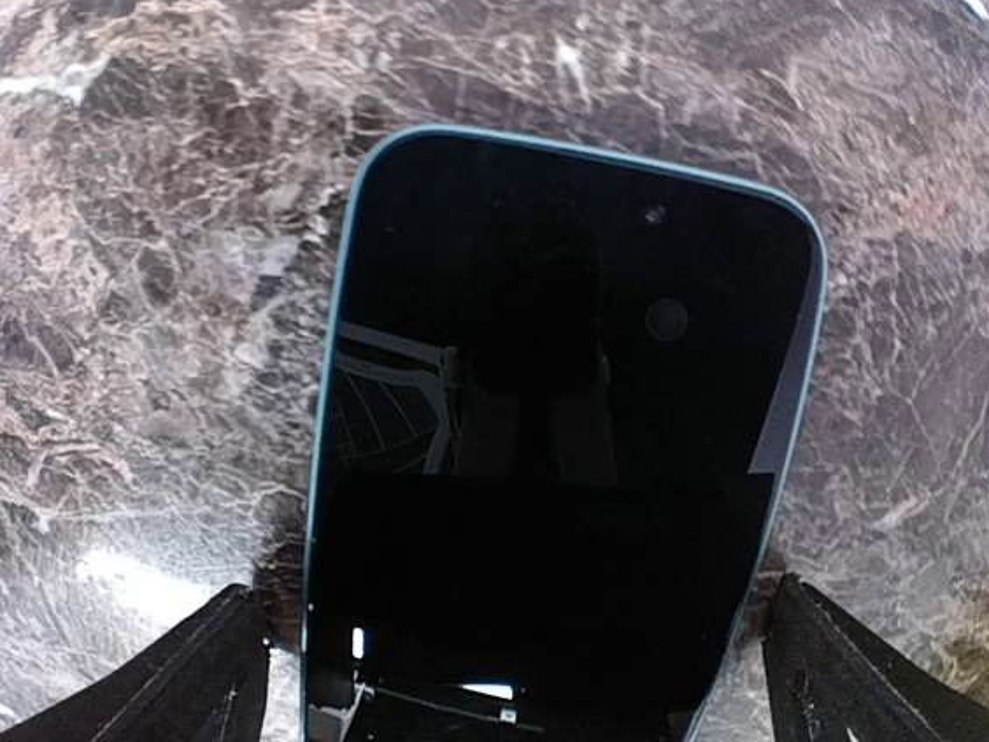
To aim at the phone located at (574,334), where should the TCP go, across and up or down?
(a) 0.01 meters right, then 0.05 meters down (b) 0.01 meters right, then 0.05 meters up
(b) 0.01 meters right, then 0.05 meters up
The phone located at (574,334) is how far from the camera?
(a) 0.09 meters (b) 0.16 meters
(a) 0.09 meters
